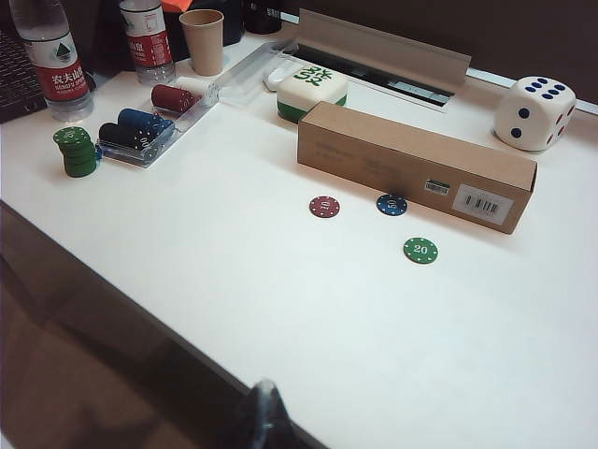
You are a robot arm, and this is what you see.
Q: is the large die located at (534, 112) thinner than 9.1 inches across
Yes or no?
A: Yes.
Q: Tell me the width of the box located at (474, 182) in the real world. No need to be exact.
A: 4 inches.
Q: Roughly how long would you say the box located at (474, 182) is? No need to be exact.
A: 11 inches.
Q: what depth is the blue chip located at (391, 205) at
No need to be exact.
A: 21 inches.
